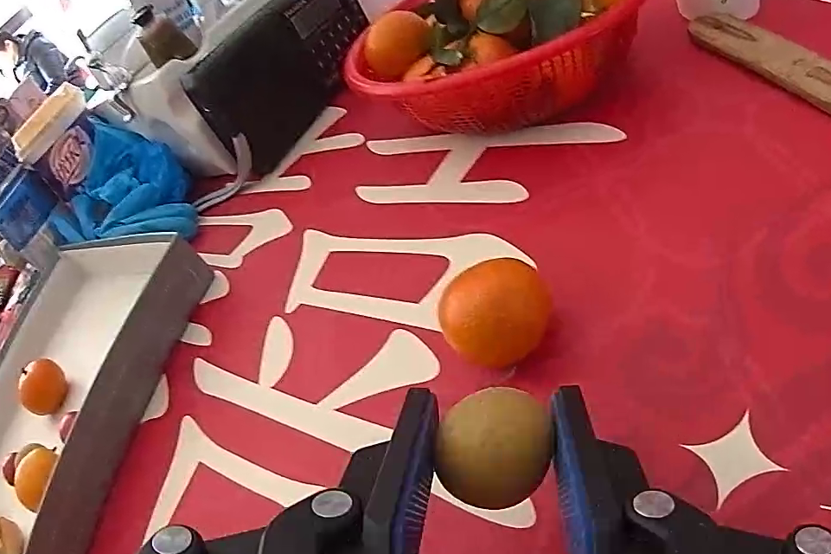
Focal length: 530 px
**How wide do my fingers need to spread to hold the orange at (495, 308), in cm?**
3.4 centimetres

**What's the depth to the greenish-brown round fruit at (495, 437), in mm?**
105 millimetres

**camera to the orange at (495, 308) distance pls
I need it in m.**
0.153 metres

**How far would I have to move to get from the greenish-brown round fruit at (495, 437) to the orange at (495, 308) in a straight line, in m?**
0.053 metres

